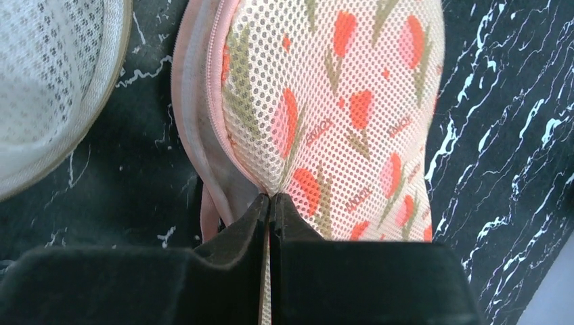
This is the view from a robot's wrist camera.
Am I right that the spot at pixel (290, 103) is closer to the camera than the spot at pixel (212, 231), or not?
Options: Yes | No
Yes

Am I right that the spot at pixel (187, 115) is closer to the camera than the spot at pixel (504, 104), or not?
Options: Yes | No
Yes

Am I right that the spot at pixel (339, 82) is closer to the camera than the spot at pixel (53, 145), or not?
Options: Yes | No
No

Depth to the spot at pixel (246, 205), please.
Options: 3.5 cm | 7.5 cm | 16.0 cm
16.0 cm

